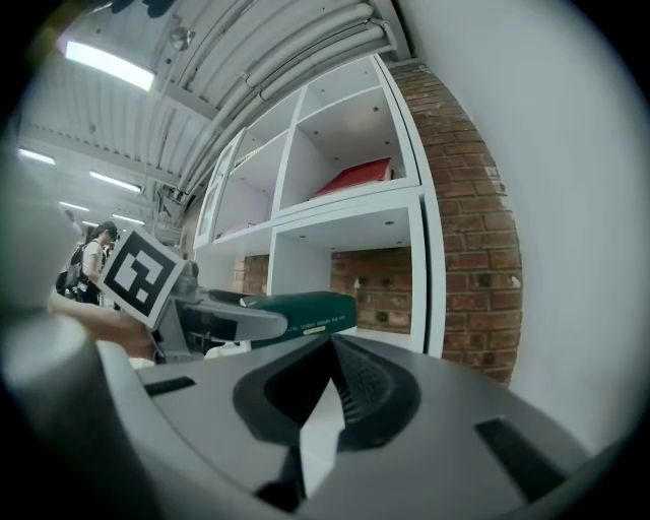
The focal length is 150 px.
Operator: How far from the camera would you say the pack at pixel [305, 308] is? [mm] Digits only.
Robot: 183
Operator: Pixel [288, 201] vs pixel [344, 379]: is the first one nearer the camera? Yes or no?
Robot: no
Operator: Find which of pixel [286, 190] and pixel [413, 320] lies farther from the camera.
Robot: pixel [286, 190]
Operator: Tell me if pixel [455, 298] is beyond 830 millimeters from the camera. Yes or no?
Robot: no
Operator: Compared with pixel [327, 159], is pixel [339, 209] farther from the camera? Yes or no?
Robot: no
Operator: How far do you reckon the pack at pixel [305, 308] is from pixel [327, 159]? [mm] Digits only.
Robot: 529
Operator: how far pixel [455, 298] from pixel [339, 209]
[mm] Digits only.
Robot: 413
